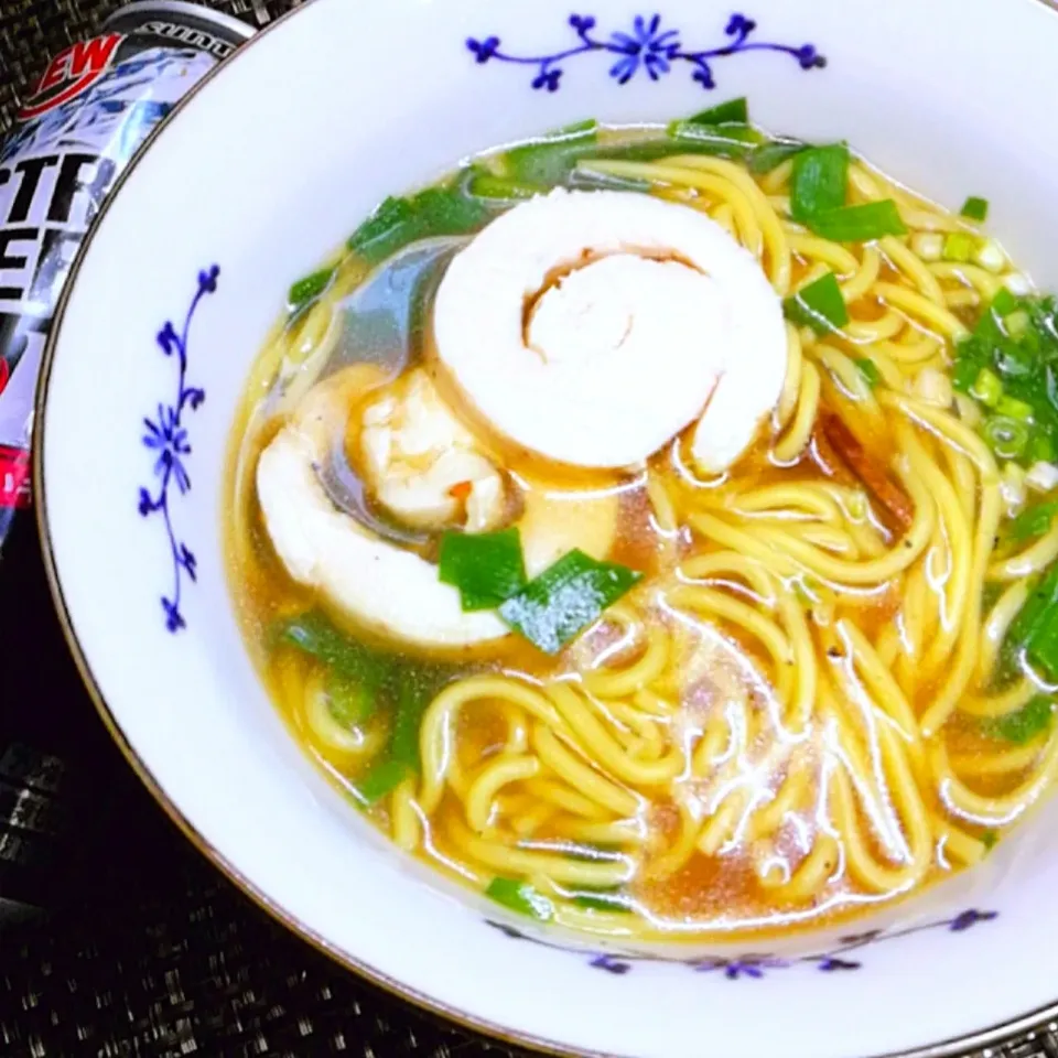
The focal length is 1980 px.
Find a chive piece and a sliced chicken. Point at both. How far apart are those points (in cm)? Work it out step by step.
Chive piece: at (567, 600), depth ≈ 33.2 cm
Sliced chicken: at (379, 561), depth ≈ 33.1 cm
Difference in the image plane ≈ 3.2 cm
Depth difference = 33.2 - 33.1 = 0.1 cm
Total distance = √(difference in the image plane² + depth difference²) = √(3.2² + 0.1²) = 3.2 cm
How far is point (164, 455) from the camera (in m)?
0.315
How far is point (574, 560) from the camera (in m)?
0.333
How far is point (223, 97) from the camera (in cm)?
31.7
